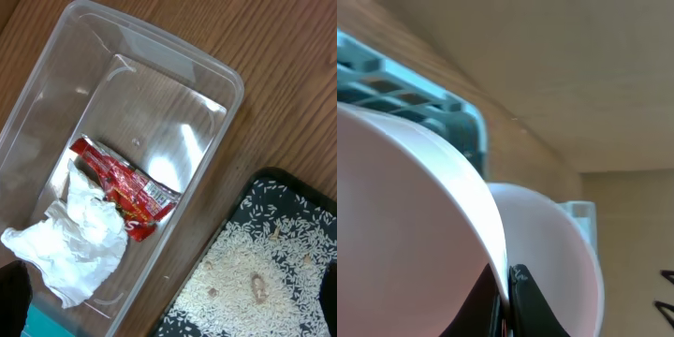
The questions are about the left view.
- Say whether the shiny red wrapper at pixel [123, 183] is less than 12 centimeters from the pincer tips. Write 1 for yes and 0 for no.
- 0
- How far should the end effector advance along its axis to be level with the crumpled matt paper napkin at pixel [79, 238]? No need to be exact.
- 21 centimeters ahead.
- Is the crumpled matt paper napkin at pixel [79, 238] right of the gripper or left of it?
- My answer: left.
